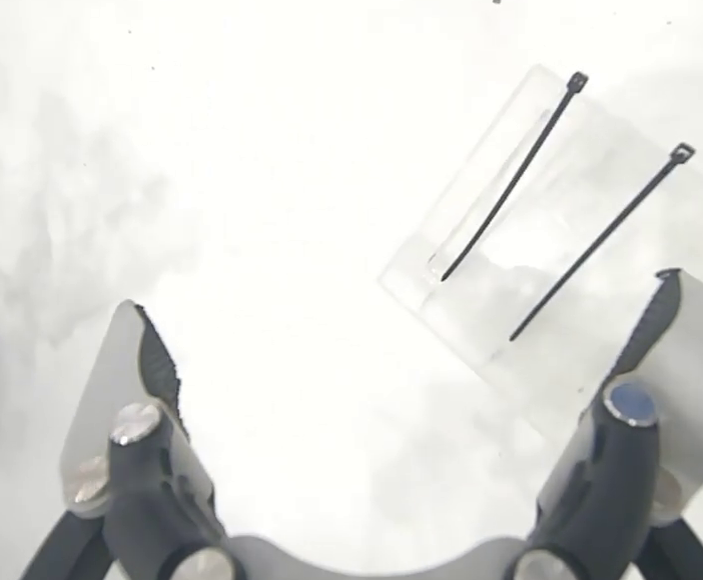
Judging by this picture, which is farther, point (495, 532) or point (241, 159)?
point (241, 159)

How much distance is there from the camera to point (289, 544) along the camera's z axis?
278mm

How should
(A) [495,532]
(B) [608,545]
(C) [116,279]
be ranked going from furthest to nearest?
(C) [116,279]
(A) [495,532]
(B) [608,545]

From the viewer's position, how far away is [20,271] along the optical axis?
37.9 centimetres

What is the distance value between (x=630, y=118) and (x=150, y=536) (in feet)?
0.600

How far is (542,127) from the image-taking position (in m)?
0.168

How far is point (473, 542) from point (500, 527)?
0.017 m

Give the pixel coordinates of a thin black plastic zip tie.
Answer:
(514, 178)

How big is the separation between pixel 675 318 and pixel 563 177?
0.340 feet

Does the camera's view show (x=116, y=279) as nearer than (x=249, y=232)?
No

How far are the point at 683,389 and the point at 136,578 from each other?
0.297ft

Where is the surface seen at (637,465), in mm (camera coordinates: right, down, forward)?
(44, 27, 65)

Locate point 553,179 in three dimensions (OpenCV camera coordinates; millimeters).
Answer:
(80, -43, 169)

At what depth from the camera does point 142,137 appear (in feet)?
0.925

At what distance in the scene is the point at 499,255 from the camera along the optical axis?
185 millimetres

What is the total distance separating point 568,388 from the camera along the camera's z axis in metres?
0.180

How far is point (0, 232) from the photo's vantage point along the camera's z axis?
15.13 inches

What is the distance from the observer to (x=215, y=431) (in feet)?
0.964
